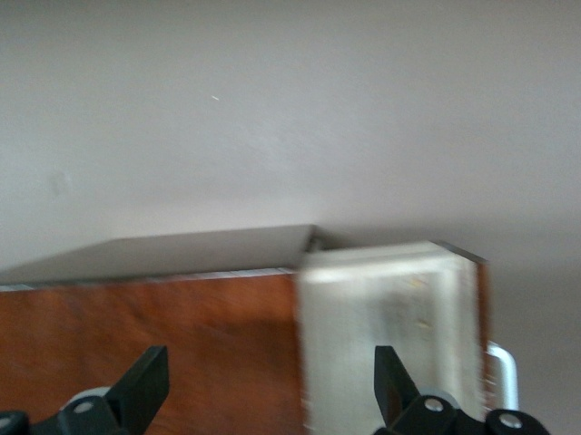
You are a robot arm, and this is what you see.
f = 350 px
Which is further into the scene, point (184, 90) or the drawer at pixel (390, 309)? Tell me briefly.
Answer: That would be point (184, 90).
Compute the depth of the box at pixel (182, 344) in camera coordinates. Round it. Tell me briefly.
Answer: Roughly 23 centimetres.
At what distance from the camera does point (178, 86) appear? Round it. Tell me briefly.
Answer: Depth: 41 centimetres.
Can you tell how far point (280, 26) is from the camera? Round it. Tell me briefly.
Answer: Roughly 39 centimetres.
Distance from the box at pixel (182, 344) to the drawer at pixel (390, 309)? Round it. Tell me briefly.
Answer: Close to 14 centimetres.
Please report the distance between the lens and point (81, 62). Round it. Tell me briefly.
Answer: It's roughly 42 centimetres from the lens.
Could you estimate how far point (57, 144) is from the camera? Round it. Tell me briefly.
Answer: Approximately 44 centimetres.
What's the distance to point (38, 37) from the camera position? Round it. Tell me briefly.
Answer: 42 centimetres or so.
